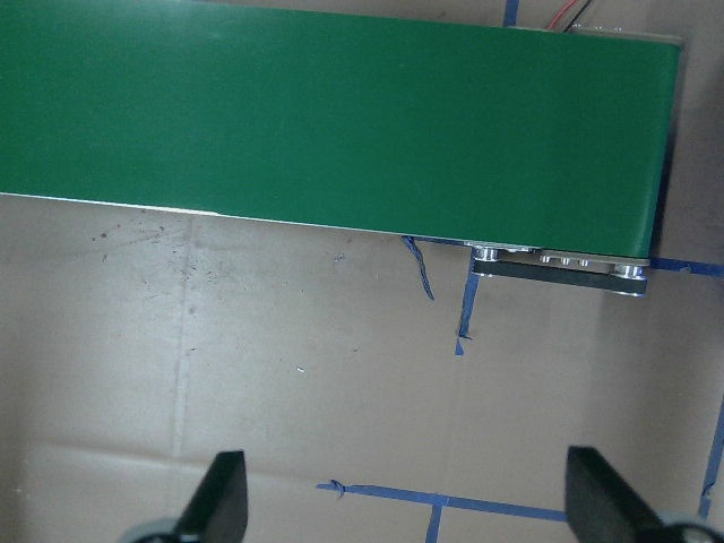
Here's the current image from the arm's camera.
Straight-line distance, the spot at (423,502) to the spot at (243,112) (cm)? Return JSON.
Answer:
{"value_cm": 37.3}
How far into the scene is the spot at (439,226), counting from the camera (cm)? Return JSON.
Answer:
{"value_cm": 38.3}
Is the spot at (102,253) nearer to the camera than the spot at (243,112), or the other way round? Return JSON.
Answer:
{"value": "spot at (243,112)"}
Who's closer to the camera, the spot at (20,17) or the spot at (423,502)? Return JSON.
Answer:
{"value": "spot at (20,17)"}
